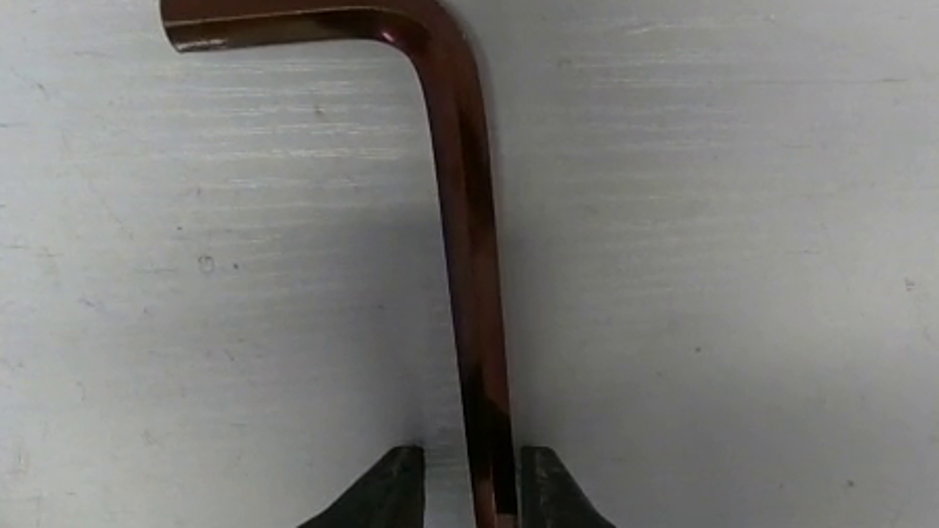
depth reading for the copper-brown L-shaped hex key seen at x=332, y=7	11 cm.
